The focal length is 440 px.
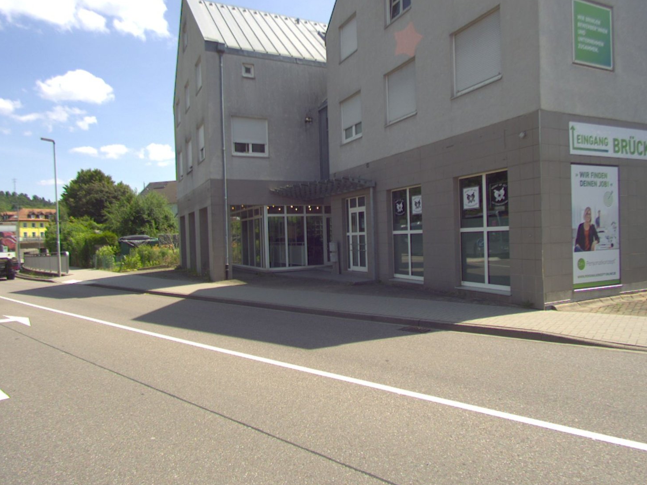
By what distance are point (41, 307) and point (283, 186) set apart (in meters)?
9.06

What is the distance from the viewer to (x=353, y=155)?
1446 centimetres

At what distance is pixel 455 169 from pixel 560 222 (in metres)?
2.63

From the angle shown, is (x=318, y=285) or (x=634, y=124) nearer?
(x=634, y=124)

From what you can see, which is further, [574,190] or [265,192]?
[265,192]

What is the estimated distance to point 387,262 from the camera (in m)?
13.0

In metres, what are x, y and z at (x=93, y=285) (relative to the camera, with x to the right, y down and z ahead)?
(-10.30, 1.88, 19.40)

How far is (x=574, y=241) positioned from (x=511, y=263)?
1.19 meters

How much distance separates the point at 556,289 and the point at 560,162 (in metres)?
2.35

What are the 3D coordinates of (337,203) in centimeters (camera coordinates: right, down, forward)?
(49, -134, 1563)

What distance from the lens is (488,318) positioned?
306 inches

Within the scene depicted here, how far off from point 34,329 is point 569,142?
1118cm

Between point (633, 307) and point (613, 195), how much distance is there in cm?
228

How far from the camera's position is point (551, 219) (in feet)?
27.5

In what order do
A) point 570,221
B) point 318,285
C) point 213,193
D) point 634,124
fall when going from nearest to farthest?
1. point 570,221
2. point 634,124
3. point 318,285
4. point 213,193

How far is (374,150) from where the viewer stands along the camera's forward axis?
13.3 m

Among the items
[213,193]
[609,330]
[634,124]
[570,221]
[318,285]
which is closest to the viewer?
[609,330]

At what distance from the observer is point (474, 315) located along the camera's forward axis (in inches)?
319

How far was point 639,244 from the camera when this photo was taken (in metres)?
9.64

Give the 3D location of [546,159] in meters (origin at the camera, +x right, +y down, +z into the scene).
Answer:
(4.18, -1.51, 8.39)

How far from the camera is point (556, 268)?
850 cm

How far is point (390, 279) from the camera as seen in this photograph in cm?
1295
